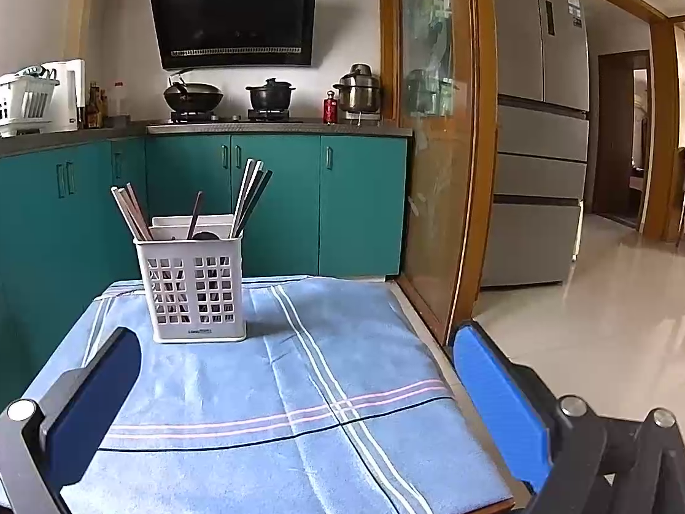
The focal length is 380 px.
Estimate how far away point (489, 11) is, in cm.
113.9
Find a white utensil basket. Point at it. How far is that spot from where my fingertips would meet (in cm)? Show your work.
Where the fingertips would meet: pixel (303, 325), depth ≈ 12.9 cm
White utensil basket: pixel (190, 278), depth ≈ 48.4 cm
Forward = object depth − fingertip depth = 48.4 − 12.9 = 35.5 cm
Right of the fingertips ≈ -14.7 cm
Down from the fingertips ≈ 3.9 cm
Distance = √(forward² + right² + down²) = √(35.5² + (-14.7)² + 3.9²) = 38.6 cm
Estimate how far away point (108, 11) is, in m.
1.932
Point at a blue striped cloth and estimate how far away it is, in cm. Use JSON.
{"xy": [320, 430], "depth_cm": 35.1}
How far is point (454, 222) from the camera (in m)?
1.309
